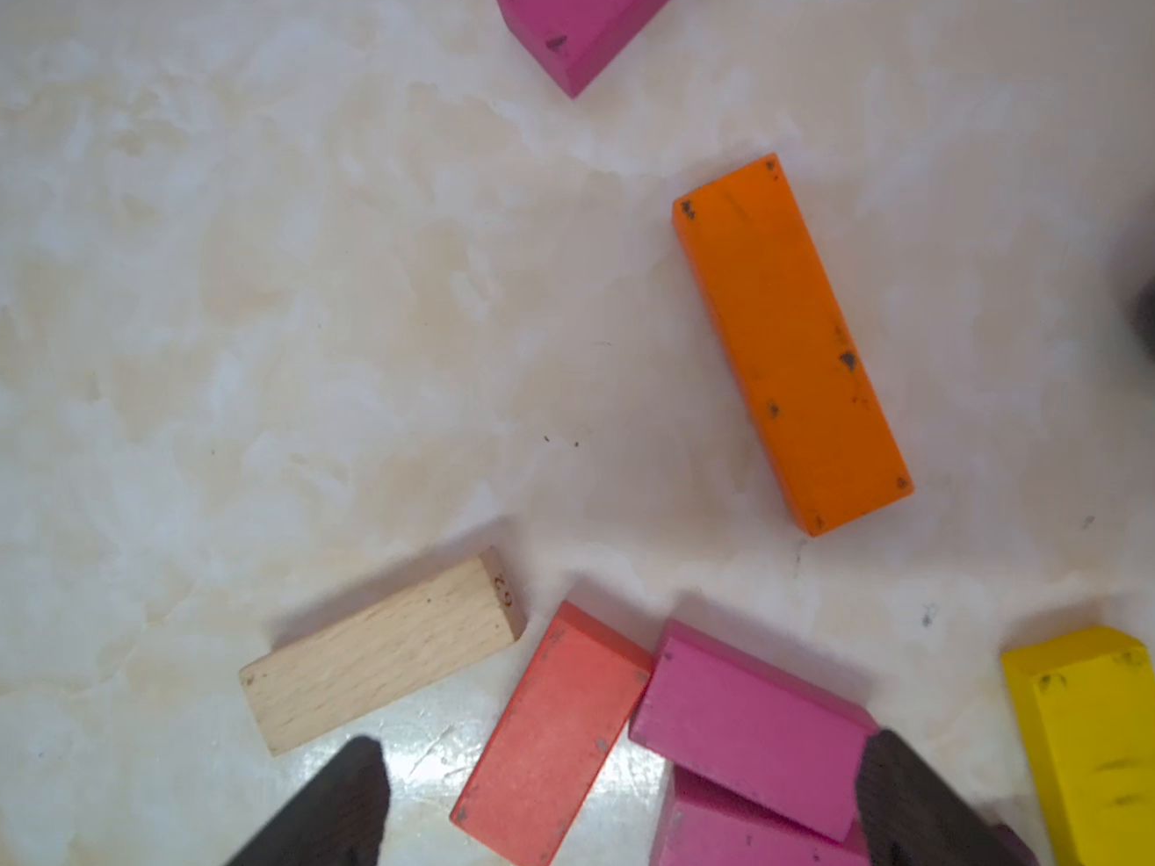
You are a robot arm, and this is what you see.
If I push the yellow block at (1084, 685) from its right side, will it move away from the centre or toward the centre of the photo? toward the centre
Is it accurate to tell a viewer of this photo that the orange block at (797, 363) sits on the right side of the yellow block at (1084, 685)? no
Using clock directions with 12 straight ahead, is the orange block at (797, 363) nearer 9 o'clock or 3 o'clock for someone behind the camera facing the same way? 3 o'clock
